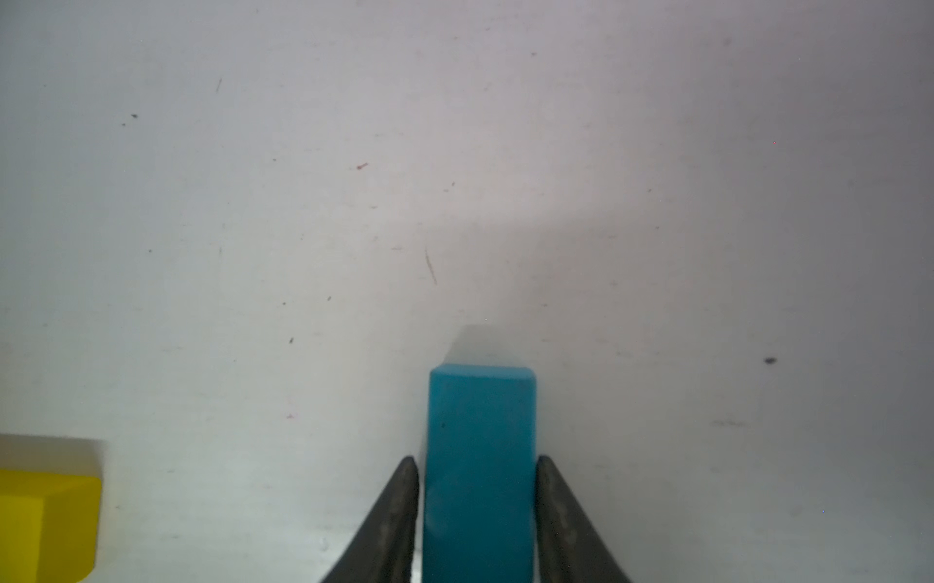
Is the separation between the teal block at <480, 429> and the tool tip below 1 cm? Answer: No.
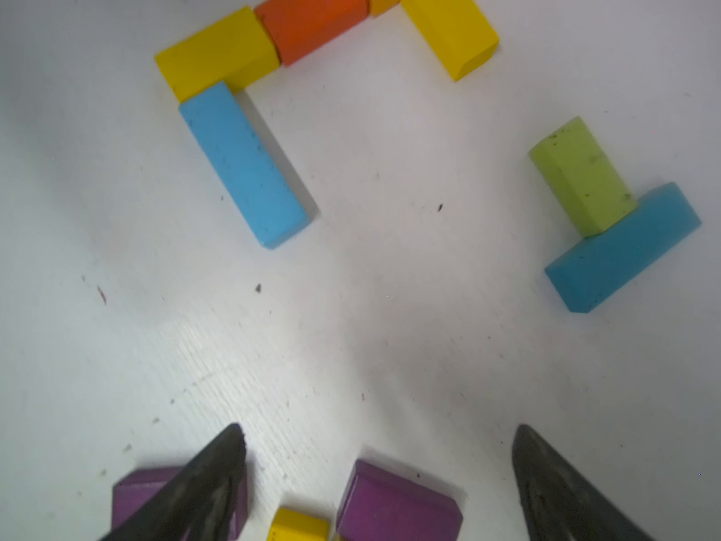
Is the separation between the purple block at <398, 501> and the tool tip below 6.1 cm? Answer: No.
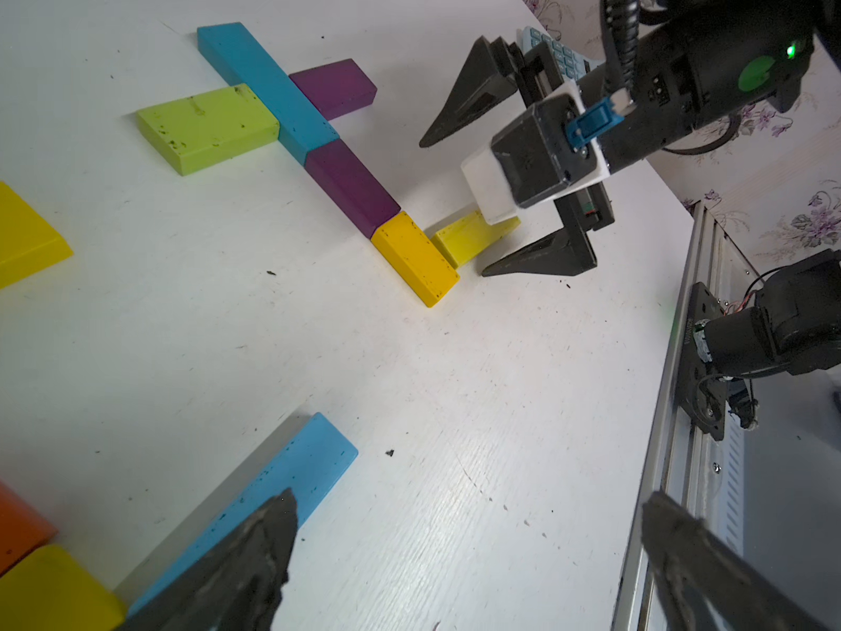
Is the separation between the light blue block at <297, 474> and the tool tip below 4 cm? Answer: No.
